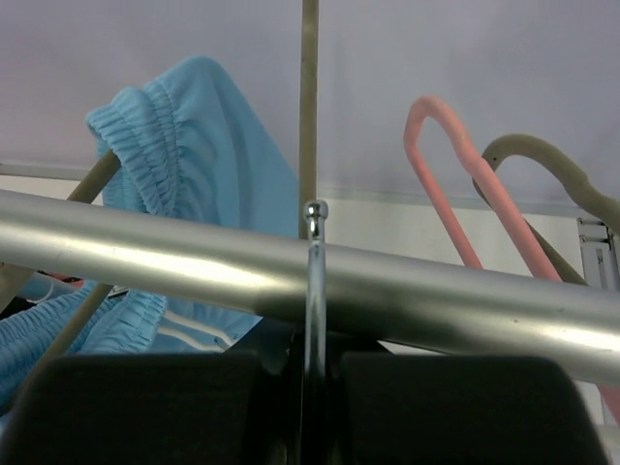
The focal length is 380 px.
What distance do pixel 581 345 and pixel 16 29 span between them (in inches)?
22.35

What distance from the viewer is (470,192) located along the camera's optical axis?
0.606 m

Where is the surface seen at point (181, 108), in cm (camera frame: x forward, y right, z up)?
(22.7, -8.0, 7.7)

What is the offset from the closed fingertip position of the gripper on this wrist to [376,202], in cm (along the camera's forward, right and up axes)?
(48.4, 10.6, 7.6)

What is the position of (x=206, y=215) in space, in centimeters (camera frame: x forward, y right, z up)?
(29.4, -8.3, 1.6)

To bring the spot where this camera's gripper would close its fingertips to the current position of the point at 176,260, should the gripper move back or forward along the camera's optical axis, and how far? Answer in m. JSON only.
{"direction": "back", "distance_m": 0.052}

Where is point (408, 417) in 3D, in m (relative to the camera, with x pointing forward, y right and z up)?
(0.030, 0.008, -0.015)

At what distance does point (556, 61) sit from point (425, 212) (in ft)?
0.959

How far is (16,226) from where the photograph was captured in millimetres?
103

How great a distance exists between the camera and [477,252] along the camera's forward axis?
0.586 m

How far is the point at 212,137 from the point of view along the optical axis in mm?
258

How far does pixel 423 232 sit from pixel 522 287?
20.94 inches

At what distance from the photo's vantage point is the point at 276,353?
0.077 meters

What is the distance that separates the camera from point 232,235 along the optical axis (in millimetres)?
101

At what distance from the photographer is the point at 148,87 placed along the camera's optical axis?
0.734 ft

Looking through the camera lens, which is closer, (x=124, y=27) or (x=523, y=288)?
(x=523, y=288)

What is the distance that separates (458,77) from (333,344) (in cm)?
39.4

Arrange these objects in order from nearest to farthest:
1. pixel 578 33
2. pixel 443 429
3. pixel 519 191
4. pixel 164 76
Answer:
pixel 443 429
pixel 164 76
pixel 578 33
pixel 519 191

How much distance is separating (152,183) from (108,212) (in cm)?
12.9

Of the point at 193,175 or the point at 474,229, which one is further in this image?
the point at 474,229

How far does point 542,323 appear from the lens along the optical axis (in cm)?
8.4

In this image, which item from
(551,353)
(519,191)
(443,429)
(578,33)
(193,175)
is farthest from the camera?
(519,191)

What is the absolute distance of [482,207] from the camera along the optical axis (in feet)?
2.011

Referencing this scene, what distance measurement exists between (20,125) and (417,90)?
1.998ft

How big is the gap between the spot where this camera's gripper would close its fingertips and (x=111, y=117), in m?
0.153

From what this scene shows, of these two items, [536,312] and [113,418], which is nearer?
[113,418]

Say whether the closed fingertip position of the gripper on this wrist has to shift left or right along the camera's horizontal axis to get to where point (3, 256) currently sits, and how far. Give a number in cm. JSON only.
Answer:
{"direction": "left", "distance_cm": 8.6}
